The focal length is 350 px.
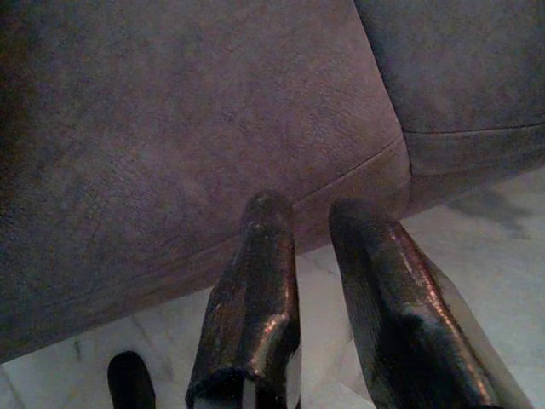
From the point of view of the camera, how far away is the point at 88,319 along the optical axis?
304 mm

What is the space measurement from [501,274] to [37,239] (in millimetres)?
759

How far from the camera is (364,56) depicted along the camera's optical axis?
0.284m

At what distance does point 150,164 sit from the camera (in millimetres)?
250

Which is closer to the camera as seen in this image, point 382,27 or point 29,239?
point 29,239

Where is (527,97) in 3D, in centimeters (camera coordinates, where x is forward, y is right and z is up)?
(28.3, 20.6, 8.1)

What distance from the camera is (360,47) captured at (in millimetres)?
284

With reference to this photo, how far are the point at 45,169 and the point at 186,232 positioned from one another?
11.0cm

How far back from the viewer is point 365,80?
0.918ft

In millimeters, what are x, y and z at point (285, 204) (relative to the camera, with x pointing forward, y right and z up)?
(88, 2, -2)

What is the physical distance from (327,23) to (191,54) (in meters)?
0.114

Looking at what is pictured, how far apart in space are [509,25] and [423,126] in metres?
0.101

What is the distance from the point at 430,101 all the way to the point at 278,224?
0.260 meters

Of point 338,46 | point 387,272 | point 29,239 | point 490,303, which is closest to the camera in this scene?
point 387,272

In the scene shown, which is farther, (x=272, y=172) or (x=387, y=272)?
(x=272, y=172)

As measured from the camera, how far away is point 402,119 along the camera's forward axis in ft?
0.957

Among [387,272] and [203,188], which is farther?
[203,188]

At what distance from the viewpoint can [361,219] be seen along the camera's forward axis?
0.078 meters

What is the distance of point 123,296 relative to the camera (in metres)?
0.291

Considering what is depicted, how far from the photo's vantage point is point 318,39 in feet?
0.905

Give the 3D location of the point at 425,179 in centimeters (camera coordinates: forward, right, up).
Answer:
(32.9, 14.2, 1.6)

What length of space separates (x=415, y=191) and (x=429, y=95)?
0.100 meters

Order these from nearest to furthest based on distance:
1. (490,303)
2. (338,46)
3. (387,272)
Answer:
(387,272)
(338,46)
(490,303)
